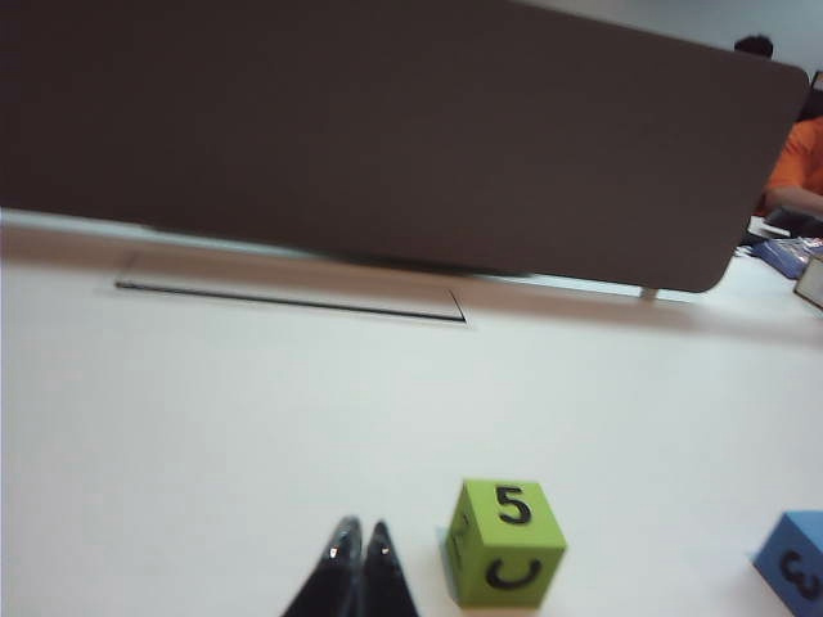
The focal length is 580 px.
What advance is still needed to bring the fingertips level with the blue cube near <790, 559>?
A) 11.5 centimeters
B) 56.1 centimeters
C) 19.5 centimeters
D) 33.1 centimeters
C) 19.5 centimeters
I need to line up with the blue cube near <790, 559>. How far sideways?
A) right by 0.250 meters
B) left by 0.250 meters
A) right by 0.250 meters
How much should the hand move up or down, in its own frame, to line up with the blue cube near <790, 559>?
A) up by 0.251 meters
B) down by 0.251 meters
B) down by 0.251 meters
